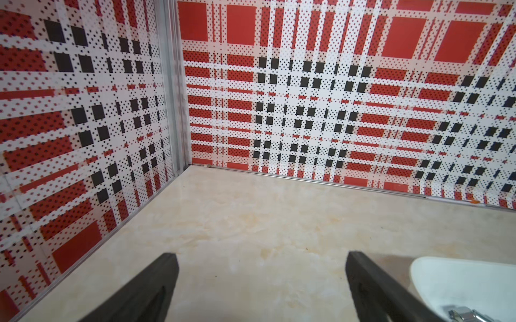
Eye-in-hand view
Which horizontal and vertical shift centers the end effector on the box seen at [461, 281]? The gripper is lined up with the box seen at [461, 281] once it moves 24.9 centimetres right and 14.0 centimetres down.
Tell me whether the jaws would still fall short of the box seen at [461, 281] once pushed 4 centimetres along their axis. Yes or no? yes
